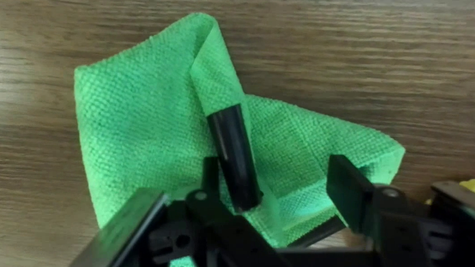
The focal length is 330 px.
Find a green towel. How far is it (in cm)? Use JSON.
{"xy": [150, 91], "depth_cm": 15.0}
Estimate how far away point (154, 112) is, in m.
0.153
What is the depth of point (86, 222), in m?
0.215
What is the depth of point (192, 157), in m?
0.160
